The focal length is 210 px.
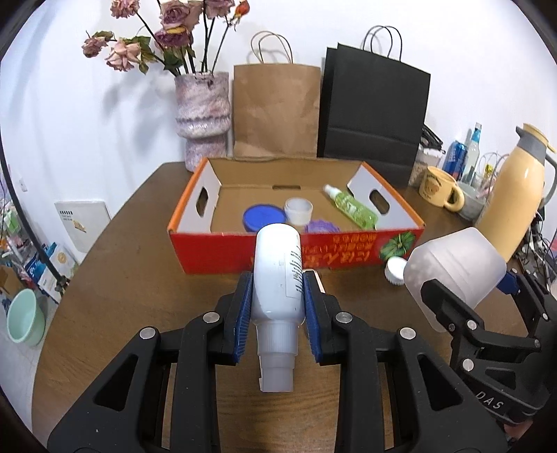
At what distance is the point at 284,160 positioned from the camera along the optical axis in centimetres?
40.1

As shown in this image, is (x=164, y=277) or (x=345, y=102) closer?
(x=164, y=277)

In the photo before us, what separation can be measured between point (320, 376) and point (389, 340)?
0.458ft

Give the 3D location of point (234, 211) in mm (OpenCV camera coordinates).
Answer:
(-73, -16, 360)

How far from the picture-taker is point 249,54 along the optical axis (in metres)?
0.40

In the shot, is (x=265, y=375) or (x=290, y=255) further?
(x=290, y=255)

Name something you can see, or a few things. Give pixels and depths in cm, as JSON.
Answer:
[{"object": "white bottle", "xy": [276, 275], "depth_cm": 10.4}, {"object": "box", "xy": [336, 251], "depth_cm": 24.4}, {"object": "white cap", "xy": [395, 269], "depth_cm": 25.2}, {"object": "table", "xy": [122, 278], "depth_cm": 22.6}]

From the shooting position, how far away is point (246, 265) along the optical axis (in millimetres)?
245

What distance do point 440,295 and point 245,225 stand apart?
0.875 ft

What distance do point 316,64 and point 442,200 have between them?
0.47 meters

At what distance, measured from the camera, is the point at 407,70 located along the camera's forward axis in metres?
0.33

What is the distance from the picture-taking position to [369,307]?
8.80 inches

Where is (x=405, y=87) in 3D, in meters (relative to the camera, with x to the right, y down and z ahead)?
(0.292, -0.301, 0.352)

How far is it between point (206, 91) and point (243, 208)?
0.25 meters

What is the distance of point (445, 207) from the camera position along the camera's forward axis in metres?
0.43

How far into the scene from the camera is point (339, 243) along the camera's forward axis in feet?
0.78

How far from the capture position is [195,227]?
264mm
